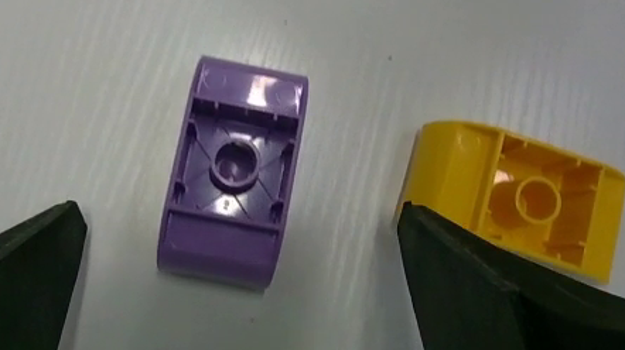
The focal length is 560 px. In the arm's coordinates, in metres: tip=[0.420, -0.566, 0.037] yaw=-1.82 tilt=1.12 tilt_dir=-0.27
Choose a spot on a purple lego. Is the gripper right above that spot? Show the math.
Purple lego: pixel (238, 148)
Spot straight below the gripper: (239, 218)
Offset right in the picture ≈ -0.001 m
Offset up in the picture ≈ 0.018 m
Picture right, in the arm's axes = (cos(yaw), sin(yaw)) = (cos(-1.82), sin(-1.82)) = (-0.247, -0.969)
Picture up, in the arm's axes = (-sin(yaw), cos(yaw)) = (0.969, -0.247)
Move = offset right × picture right + offset up × picture up = -0.001 × (-0.247, -0.969) + 0.018 × (0.969, -0.247) = (0.018, -0.003) m
New position = tip + move = (0.420, -0.566) + (0.018, -0.003) = (0.438, -0.569) m
Distance to move = √(0.018² + (-0.003)²) = 0.018 m
Lined up (within 0.02 m)? 0.018 < 0.02, so yes
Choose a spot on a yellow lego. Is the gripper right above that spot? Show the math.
Yellow lego: pixel (543, 202)
Spot straight below the gripper: (239, 218)
Offset right in the picture ≈ 0.084 m
Offset up in the picture ≈ 0.004 m
Picture right, in the arm's axes = (cos(yaw), sin(yaw)) = (cos(-1.82), sin(-1.82)) = (-0.247, -0.969)
Picture up, in the arm's axes = (-sin(yaw), cos(yaw)) = (0.969, -0.247)
Move = offset right × picture right + offset up × picture up = 0.084 × (-0.247, -0.969) + 0.004 × (0.969, -0.247) = (-0.017, -0.082) m
New position = tip + move = (0.420, -0.566) + (-0.017, -0.082) = (0.403, -0.648) m
Distance to move = √((-0.017)² + (-0.082)²) = 0.084 m
Lined up (within 0.02 m)? 0.084 ≥ 0.02, so no
